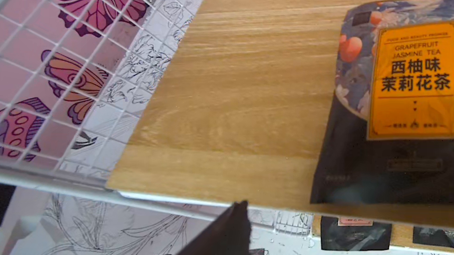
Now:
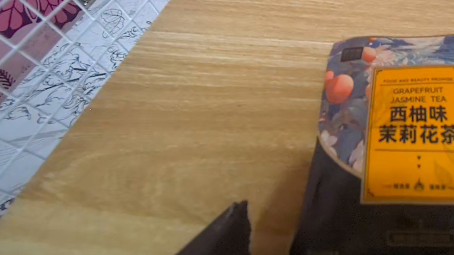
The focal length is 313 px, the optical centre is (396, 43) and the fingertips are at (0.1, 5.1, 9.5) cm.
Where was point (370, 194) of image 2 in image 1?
[374, 132]
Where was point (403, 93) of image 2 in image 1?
[403, 49]
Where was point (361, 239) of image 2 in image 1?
[367, 166]
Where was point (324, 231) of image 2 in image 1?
[339, 161]
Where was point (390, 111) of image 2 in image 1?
[392, 65]
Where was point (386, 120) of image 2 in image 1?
[388, 72]
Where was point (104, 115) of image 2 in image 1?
[175, 82]
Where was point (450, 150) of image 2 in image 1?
[442, 94]
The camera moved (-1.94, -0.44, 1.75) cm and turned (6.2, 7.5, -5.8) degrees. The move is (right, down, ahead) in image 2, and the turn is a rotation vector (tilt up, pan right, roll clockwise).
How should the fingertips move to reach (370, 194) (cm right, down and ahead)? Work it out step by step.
In image 1: (374, 132)
Lens distortion: small
With the camera's turn undone = (374, 132) rotated by (-6.2, -7.5, 5.8) degrees = (319, 167)
Disparity in x = 319 - 370 = -51 px
Pixels from centre = 319 - 396 = -77 px
Depth = (focal length * move right - pixels from centre * move ahead) / disparity = (313 * (-1.94) - (-77) * 1.75) / (-51) = (-607.22 - (-134.75)) / (-51) = -472.47 / (-51) = 9.3 cm
Right of the camera: about -0.8 cm
Down from the camera: about 4.2 cm
From the fingertips = (right, down, depth) - fingertips = (-0.8, 4.2, 9.3) - (0.1, 5.1, 9.5) = (-0.9, -0.9, -0.2) cm
Between the fingers? yes
